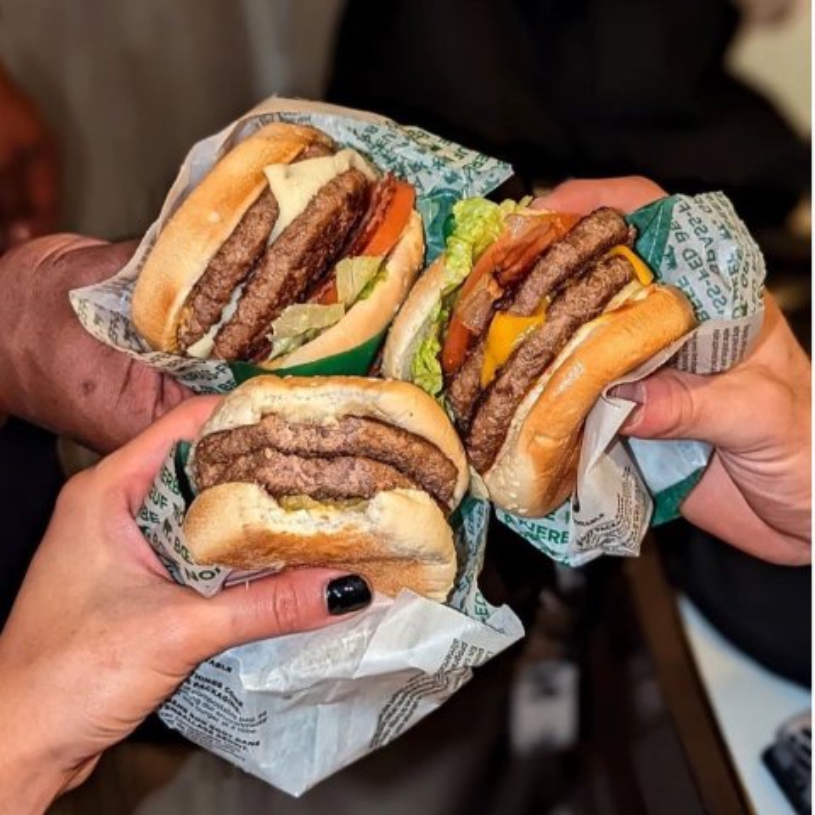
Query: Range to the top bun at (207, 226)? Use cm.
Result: Maybe 73.1 centimetres.
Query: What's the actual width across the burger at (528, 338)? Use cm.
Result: Approximately 10.9 centimetres.
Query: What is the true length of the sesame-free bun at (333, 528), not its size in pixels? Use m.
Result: Around 0.098 metres long.
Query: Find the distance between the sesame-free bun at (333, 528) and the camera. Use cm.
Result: 67.2 centimetres.
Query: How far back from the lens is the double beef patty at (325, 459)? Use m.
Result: Its depth is about 0.680 metres.
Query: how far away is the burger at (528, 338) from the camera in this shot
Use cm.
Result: Approximately 71.5 centimetres.
